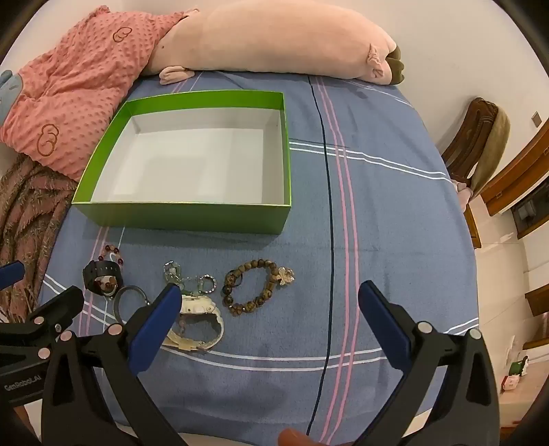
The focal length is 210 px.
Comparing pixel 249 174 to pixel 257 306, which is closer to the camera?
pixel 257 306

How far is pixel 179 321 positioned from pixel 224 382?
0.09 metres

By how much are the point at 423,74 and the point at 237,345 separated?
3.420 ft

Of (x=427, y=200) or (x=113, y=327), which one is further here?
(x=427, y=200)

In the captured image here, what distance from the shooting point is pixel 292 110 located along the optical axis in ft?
1.22

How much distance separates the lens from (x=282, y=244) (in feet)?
0.86

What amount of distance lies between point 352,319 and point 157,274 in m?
0.25

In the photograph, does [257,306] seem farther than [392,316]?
Yes

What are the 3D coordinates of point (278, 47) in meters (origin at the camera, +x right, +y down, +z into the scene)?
(0.016, -0.391, 0.347)

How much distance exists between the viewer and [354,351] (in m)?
0.21

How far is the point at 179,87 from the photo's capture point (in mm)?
392

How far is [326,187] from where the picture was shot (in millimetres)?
304

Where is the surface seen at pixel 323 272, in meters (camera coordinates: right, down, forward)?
(0.065, 0.060, 0.252)

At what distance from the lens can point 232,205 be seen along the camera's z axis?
0.20 m

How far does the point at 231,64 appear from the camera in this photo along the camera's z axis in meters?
0.39

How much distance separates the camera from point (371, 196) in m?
0.31

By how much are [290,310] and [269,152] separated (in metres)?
0.23

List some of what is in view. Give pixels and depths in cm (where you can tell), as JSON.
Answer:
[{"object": "cream watch", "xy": [202, 319], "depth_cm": 21.7}, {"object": "rhinestone ring", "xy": [207, 282]}, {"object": "empty green box", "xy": [178, 216], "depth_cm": 21.9}, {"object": "metal bangle", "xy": [128, 302]}, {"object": "black watch", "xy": [100, 272], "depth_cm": 16.7}, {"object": "green pendant", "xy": [173, 272], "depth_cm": 23.1}]
